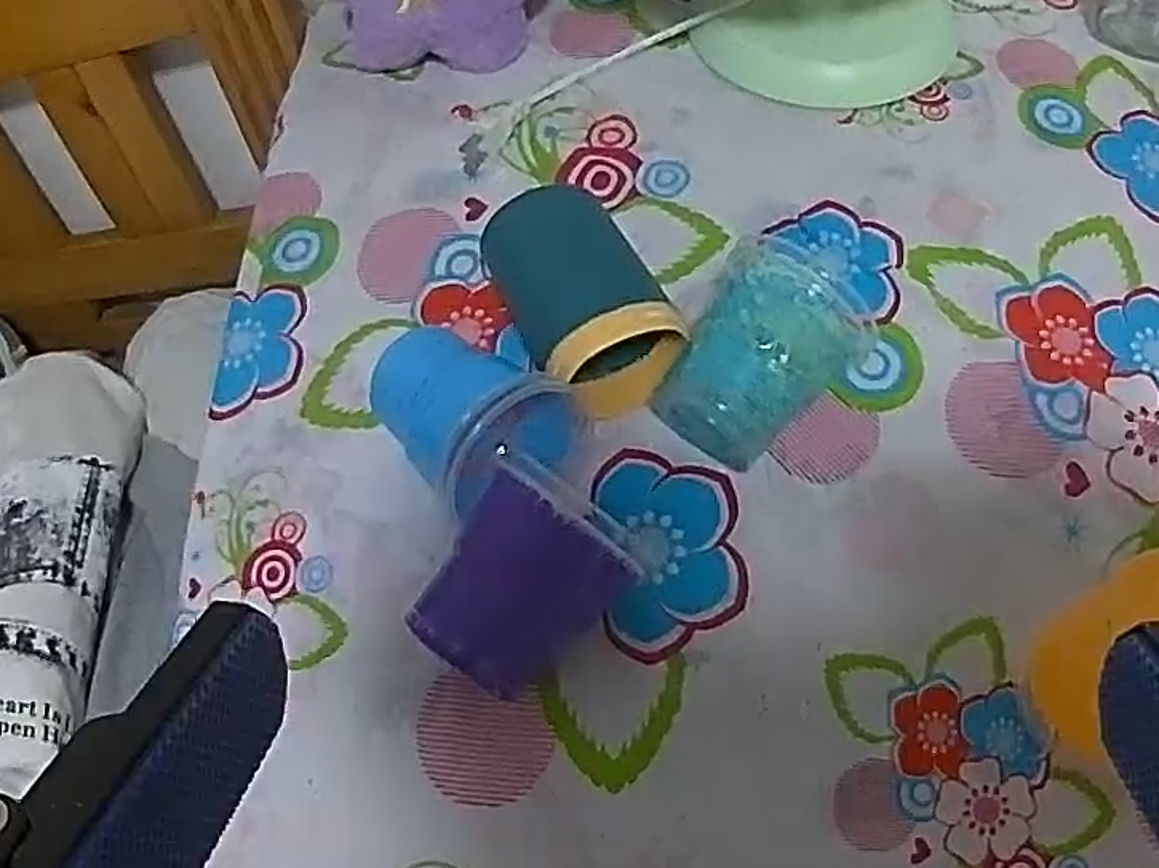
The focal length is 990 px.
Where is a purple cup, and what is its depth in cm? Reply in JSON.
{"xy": [537, 568], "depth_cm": 34.8}
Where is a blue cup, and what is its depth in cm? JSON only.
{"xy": [450, 402], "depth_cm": 38.7}
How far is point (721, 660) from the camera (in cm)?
38.5
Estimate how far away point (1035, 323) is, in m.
0.479
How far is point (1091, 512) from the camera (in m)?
0.416
